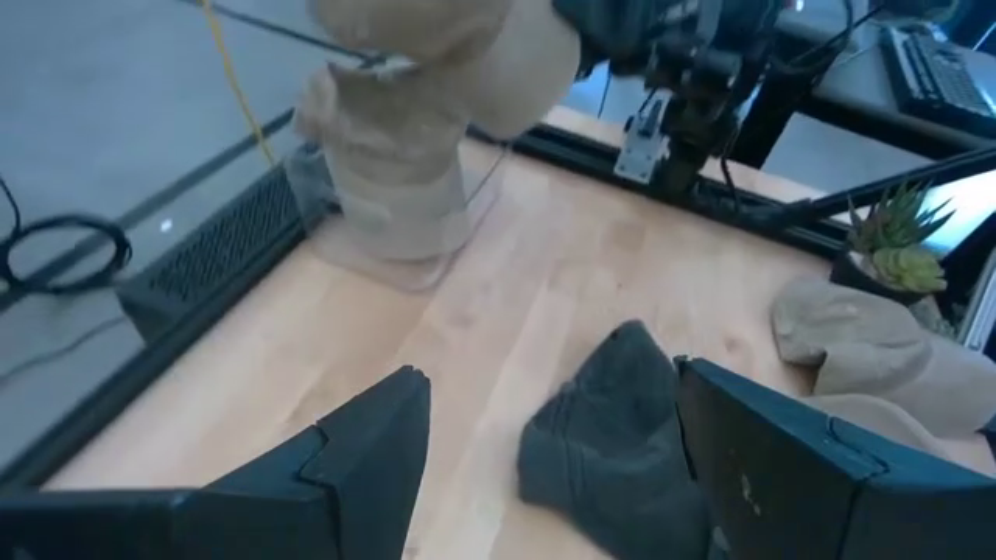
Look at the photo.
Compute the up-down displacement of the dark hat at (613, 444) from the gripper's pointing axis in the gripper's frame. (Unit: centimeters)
21.2 cm down.

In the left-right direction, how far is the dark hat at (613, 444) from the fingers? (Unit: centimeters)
8.2 cm to the right, approximately.

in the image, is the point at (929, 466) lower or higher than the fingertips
The point at (929, 466) is lower in the image.

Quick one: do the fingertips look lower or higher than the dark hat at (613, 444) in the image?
In the image, the fingertips appear higher than the dark hat at (613, 444).

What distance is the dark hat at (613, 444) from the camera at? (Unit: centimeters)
41.9 cm from the camera.

